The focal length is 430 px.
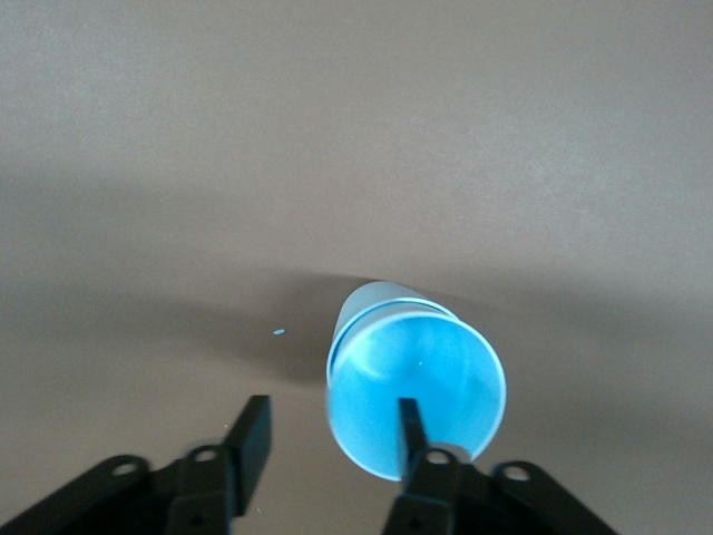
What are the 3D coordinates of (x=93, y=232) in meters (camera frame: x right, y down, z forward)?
(-0.167, -0.025, 0.268)

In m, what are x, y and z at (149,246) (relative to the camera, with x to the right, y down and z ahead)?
(-0.133, -0.016, 0.272)

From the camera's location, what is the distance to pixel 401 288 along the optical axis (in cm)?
27.9

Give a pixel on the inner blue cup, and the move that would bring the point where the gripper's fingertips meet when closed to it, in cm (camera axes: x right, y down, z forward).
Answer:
[429, 385], offset (5.3, 0.8, 10.4)

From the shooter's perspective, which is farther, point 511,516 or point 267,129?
point 267,129

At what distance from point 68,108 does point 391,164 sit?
195mm

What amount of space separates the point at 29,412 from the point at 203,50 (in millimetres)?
262

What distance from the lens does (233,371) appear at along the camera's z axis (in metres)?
0.29

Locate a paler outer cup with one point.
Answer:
[373,299]

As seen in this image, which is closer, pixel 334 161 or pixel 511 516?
pixel 511 516

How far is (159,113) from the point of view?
10.13 inches

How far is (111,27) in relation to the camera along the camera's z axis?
0.25 meters

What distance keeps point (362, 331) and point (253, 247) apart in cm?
12.4

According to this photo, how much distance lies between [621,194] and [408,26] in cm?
18.0

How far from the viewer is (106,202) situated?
0.27 m

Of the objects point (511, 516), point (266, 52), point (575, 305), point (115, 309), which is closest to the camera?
point (511, 516)

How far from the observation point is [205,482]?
102 millimetres

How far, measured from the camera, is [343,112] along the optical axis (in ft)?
0.87

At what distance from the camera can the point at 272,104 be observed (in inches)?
10.29
